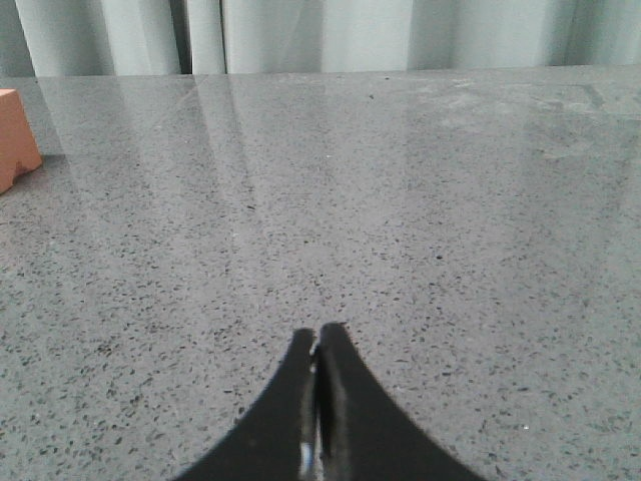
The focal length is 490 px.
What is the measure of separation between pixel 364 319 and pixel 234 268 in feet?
0.261

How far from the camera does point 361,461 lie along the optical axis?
0.064 metres

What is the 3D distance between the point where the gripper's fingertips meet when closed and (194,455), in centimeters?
8.7

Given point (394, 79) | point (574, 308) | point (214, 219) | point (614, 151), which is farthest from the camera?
point (394, 79)

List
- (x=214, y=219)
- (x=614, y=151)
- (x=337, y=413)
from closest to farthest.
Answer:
(x=337, y=413) < (x=214, y=219) < (x=614, y=151)

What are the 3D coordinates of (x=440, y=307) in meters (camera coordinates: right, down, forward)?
(0.059, 0.037, 0.235)

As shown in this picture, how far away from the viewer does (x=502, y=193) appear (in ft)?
1.091

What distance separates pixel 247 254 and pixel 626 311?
190 mm

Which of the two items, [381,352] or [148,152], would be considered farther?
[148,152]

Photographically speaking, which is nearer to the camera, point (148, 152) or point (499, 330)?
point (499, 330)

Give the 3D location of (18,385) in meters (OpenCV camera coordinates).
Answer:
(-0.122, 0.064, 0.203)

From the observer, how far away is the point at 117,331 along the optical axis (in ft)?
0.751

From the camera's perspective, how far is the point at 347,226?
0.302 m

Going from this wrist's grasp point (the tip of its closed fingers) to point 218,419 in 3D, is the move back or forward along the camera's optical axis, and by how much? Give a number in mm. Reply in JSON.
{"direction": "forward", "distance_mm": 69}

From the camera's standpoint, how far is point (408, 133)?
17.17 inches

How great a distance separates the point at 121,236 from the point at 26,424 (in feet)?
0.438

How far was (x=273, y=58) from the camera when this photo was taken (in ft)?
2.086

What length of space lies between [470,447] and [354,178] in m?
0.220

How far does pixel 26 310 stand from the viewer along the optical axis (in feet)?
0.801

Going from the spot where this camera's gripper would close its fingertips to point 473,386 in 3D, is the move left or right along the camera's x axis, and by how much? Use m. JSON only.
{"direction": "right", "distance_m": 0.058}

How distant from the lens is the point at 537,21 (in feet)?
1.971

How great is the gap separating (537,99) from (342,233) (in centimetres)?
32.5

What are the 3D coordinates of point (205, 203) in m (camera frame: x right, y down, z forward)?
(-0.076, -0.017, 0.334)

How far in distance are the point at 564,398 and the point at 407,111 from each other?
35.3 centimetres

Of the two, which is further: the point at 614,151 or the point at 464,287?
the point at 614,151

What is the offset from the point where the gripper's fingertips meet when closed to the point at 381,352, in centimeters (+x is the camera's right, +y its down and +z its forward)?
(2.4, 2.1, 9.5)

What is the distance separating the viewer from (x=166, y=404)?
19.2cm
